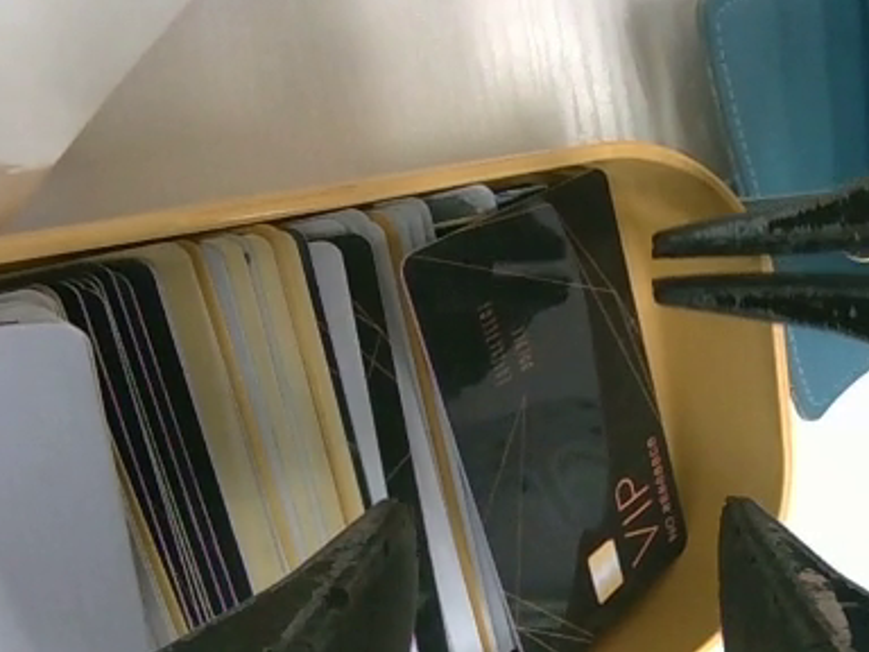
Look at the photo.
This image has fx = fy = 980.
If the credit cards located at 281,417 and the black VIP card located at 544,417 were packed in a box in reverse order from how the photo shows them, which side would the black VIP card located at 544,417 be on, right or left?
Left.
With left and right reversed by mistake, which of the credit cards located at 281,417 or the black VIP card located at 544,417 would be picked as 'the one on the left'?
The black VIP card.
